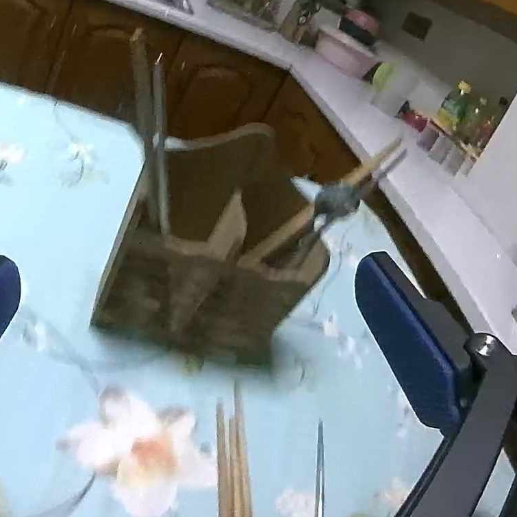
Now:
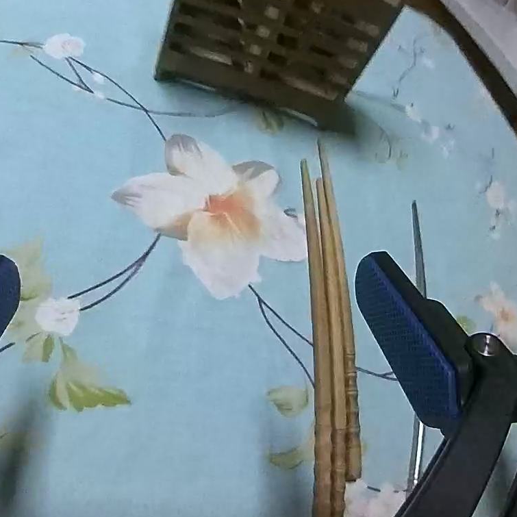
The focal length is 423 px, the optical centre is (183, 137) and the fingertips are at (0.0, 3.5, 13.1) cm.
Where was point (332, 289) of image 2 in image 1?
[237, 507]
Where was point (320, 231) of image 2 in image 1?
[229, 462]
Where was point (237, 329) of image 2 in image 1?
out of view
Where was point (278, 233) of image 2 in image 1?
[193, 467]
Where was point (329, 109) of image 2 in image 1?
[246, 350]
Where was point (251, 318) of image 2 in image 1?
out of view
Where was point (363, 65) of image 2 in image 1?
[279, 321]
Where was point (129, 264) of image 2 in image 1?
[71, 499]
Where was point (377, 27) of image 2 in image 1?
[292, 295]
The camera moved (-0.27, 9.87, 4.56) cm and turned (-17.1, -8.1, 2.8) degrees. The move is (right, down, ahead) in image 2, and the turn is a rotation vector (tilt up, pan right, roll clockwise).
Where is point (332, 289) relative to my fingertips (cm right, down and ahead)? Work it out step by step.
Same point in image 1: (237, 507)
Lens distortion: too large to triangulate
Depth ~ 21.8 cm
Right of the camera ~ 8.5 cm
Down from the camera ~ 8.7 cm
From the fingertips = (right, down, depth) - fingertips = (8.5, 8.7, 21.8) - (0.0, 3.5, 13.1) = (8.5, 5.2, 8.7) cm
Is that point where the fingertips would close? no
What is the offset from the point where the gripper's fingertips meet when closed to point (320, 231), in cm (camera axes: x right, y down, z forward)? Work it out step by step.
Same point in image 1: (229, 462)
Lens distortion: too large to triangulate
Depth ~ 24.7 cm
Right of the camera ~ 8.4 cm
Down from the camera ~ 5.9 cm
From the fingertips = (right, down, depth) - fingertips = (8.4, 5.9, 24.7) - (0.0, 3.5, 13.1) = (8.4, 2.4, 11.6) cm
Is that point where the fingertips would close? no
